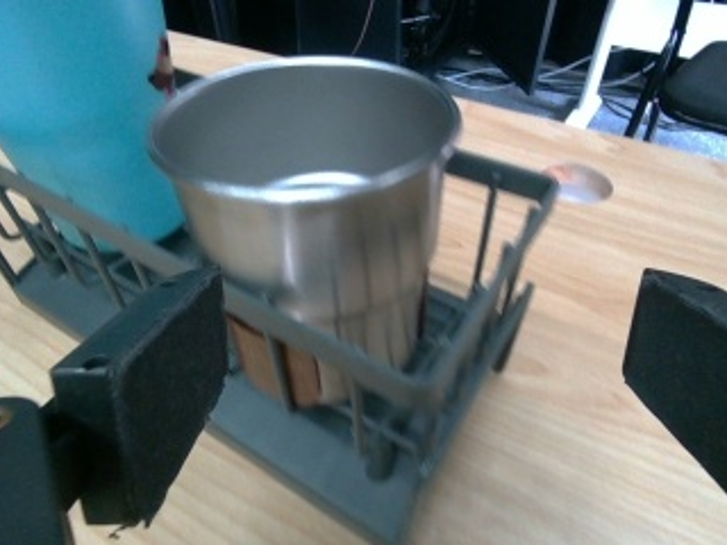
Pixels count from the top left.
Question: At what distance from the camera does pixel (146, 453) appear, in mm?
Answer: approximately 66 millimetres

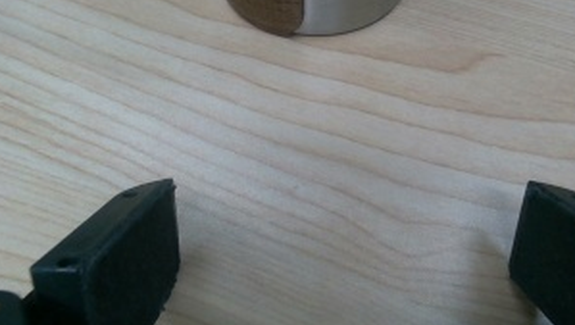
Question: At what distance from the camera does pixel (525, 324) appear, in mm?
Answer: approximately 92 millimetres

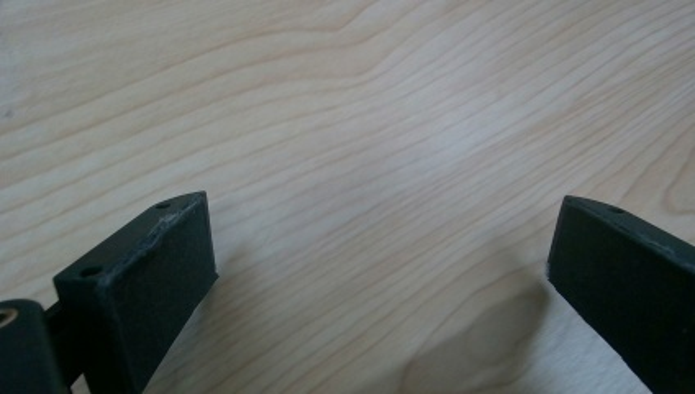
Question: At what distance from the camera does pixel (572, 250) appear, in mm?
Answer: approximately 82 millimetres

